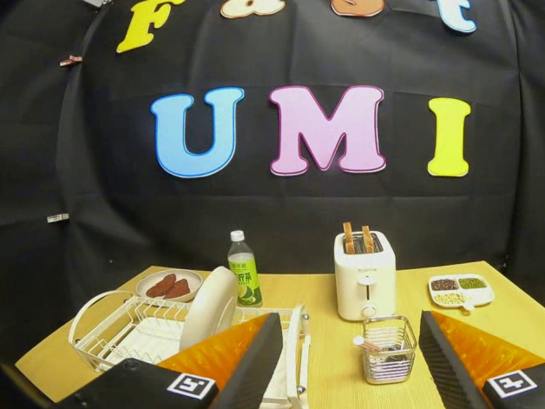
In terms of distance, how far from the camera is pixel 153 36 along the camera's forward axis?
0.836m

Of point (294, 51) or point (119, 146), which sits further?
point (119, 146)

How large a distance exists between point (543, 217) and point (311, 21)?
44.67 inches

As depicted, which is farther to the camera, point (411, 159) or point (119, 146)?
point (119, 146)

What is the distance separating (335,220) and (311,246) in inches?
4.70

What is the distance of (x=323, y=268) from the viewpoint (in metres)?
0.881

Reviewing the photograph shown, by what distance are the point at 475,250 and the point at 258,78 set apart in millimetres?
1005

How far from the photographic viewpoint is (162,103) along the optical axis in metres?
0.856

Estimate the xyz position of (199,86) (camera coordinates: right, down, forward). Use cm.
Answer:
(-26.4, -42.4, 83.4)

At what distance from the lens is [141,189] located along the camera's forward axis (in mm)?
918

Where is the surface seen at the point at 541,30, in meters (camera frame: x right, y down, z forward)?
(0.923, -0.792, 0.488)

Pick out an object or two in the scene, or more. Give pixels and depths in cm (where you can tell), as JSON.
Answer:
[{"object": "small wire basket", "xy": [388, 351]}, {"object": "divided snack dish", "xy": [459, 290], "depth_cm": 54.0}, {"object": "green bottle", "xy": [244, 270], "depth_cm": 61.2}, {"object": "white toaster", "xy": [365, 277], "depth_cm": 49.5}, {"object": "white plate", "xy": [209, 308]}, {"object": "white wire dish rack", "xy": [127, 325]}]

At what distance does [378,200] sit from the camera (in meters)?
0.825

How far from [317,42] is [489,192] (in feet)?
2.744

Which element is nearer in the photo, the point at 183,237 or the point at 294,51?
the point at 294,51

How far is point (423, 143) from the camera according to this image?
2.554 ft

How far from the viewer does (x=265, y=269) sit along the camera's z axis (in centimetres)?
90.7

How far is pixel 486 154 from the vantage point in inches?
29.61
